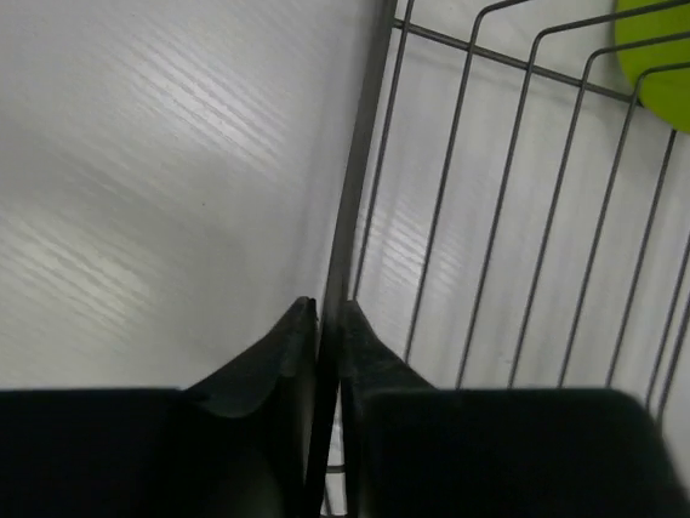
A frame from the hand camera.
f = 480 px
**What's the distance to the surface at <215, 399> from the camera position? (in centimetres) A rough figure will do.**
7 centimetres.

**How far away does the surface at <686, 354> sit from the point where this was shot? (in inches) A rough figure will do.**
11 inches.

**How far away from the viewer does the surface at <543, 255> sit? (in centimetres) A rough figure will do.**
25 centimetres.

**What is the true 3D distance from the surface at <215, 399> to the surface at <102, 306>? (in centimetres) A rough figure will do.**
14 centimetres.

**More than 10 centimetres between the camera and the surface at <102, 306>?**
Yes.

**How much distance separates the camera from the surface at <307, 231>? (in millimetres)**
211 millimetres.

